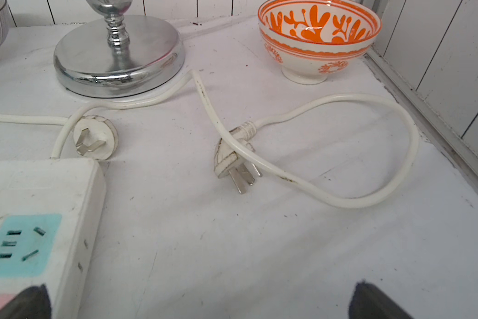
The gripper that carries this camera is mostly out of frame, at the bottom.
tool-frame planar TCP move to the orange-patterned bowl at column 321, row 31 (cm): right: 13; up: 3
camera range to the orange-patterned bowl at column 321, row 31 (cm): 34
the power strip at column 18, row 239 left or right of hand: left
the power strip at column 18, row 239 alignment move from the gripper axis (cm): left: 10; down: 4
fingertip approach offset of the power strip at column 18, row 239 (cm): 7
